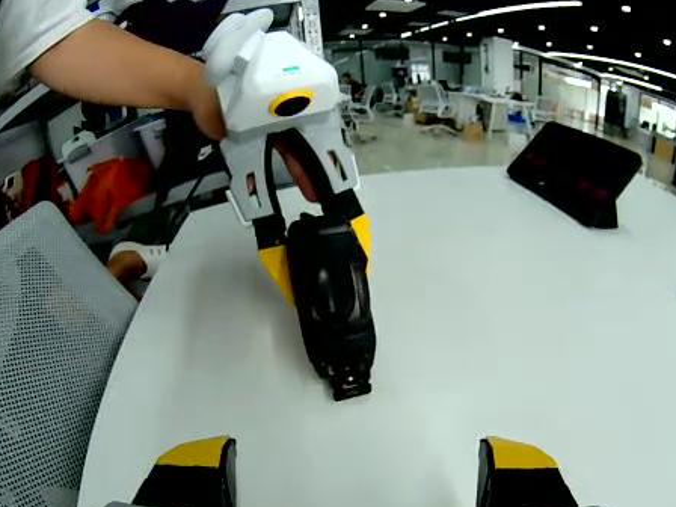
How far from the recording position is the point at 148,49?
214mm

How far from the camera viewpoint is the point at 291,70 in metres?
0.166

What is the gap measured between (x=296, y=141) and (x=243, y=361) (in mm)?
170

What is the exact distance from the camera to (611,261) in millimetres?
266

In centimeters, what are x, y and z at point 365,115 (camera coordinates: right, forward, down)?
(41.8, 478.2, -222.5)

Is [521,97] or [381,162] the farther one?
[521,97]

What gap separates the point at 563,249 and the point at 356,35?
576.6 cm

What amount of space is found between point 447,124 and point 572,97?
7.707ft

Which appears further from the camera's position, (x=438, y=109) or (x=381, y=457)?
(x=438, y=109)

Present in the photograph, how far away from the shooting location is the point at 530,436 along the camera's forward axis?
0.447 feet

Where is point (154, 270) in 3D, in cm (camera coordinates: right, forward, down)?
(-52.8, 81.1, 3.9)

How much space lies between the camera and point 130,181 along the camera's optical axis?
36.97 inches

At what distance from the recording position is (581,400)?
0.145 m

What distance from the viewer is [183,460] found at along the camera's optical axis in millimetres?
77

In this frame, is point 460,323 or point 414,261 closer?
point 460,323

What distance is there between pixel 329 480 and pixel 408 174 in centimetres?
49.7

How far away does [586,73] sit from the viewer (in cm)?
360.7

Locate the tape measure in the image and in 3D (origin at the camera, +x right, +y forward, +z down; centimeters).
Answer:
(334, 296), at (-0.2, 17.3, 2.3)
